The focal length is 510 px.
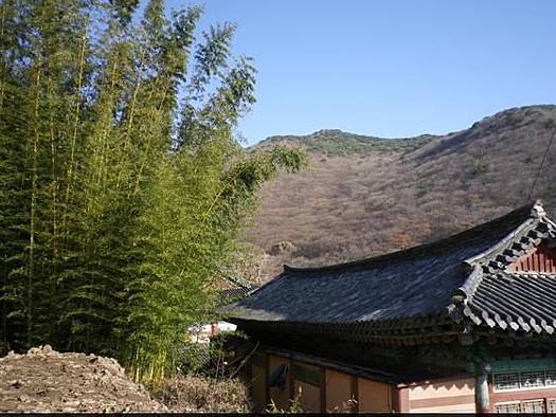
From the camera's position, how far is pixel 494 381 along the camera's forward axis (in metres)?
5.43

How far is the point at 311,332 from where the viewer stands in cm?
793

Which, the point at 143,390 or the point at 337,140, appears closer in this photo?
the point at 143,390

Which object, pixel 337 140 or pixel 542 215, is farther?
pixel 337 140

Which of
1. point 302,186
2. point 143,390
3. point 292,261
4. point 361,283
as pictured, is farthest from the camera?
point 302,186

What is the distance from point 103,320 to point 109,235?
1.13 m

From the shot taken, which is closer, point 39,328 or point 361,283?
point 39,328

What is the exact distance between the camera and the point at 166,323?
232 inches

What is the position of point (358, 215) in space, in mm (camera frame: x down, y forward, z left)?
(513, 37925, -6048)

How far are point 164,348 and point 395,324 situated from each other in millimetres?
2888

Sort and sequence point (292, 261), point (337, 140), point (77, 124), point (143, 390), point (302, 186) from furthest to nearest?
1. point (337, 140)
2. point (302, 186)
3. point (292, 261)
4. point (77, 124)
5. point (143, 390)

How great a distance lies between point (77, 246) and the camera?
19.9 ft

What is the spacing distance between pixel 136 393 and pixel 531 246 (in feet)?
16.2

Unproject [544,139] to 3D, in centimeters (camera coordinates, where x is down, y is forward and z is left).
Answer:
(-509, 3658, -1959)

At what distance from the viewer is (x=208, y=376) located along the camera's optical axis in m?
7.93

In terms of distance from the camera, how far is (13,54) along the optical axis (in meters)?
6.69

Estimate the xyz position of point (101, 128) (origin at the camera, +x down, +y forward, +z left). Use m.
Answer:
(-0.96, 6.15, 2.13)

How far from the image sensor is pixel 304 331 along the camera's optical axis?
8.12 m

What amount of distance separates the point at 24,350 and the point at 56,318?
861 mm

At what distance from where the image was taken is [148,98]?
6890 millimetres

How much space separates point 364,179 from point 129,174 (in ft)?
145

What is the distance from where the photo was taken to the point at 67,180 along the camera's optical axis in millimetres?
6150

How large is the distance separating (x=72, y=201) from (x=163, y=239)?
137 cm
